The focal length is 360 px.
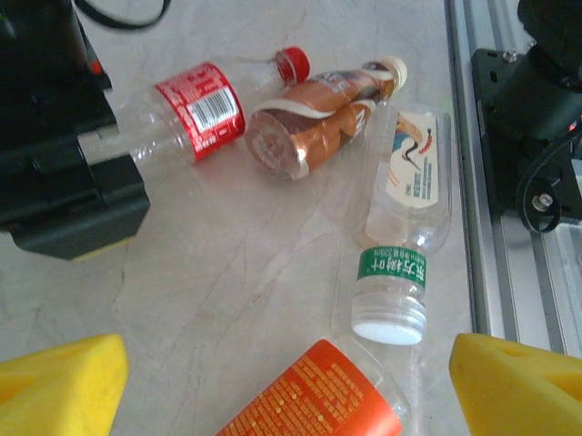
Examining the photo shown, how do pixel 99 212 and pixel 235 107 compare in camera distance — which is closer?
pixel 99 212

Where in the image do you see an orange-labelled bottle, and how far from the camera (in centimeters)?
(314,403), 15.5 centimeters

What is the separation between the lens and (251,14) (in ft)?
1.296

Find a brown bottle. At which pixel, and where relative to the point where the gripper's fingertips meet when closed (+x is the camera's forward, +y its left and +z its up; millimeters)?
[314, 132], offset (147, -18, 94)

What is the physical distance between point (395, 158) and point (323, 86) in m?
0.077

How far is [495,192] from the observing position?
27.9 centimetres

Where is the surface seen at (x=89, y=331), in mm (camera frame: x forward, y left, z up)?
(222, 123, -71)

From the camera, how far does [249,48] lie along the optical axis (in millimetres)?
365

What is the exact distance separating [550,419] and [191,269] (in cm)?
21.6

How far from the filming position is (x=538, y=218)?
0.865 ft

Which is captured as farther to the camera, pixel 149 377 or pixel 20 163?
pixel 149 377

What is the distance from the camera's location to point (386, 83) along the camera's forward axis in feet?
0.986

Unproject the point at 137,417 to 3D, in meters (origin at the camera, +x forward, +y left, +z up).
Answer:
(0.201, 0.084, -0.113)

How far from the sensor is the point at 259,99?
0.891ft

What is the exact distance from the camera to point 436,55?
0.375 m

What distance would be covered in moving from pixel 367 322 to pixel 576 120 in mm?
237

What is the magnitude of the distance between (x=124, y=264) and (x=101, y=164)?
0.096 meters

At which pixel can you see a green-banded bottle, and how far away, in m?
[400, 263], 0.201 m

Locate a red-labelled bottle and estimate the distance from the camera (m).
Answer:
(195, 104), 0.243 m

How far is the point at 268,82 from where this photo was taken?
11.02 inches

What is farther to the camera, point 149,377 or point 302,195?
point 302,195
